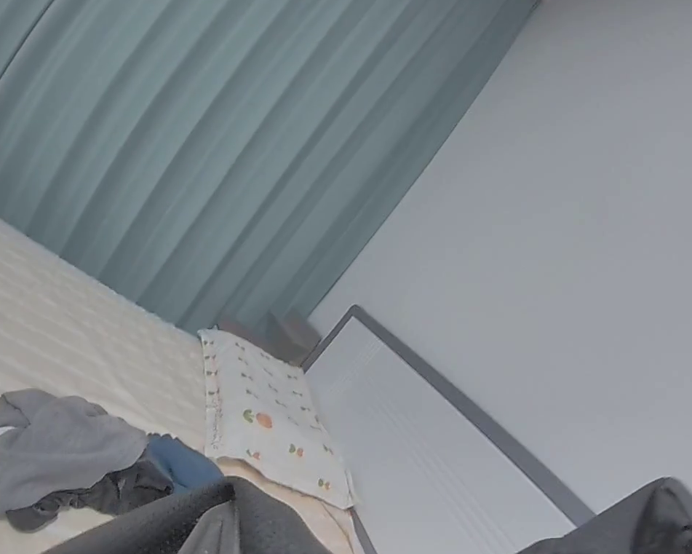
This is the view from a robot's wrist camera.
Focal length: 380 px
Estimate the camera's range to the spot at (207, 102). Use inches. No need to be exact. approx. 54 in
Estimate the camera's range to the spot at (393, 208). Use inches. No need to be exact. approx. 73 in
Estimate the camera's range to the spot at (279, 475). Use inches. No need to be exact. approx. 32 in
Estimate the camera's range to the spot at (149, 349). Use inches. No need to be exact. approx. 38 in
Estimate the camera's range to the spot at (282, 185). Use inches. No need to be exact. approx. 64 in
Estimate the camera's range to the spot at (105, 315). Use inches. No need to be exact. approx. 36 in
